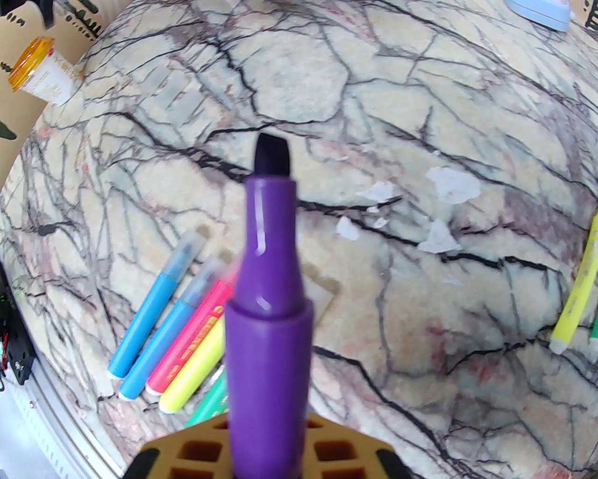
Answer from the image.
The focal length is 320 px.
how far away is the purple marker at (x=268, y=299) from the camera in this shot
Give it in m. 0.046 m
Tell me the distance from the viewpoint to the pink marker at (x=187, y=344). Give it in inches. 7.3 in
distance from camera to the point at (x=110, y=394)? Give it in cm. 21.2 cm
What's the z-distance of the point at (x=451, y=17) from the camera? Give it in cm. 18.7 cm
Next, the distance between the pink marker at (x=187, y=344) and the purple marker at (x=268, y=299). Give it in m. 0.159 m
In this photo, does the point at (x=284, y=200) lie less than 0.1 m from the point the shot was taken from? Yes
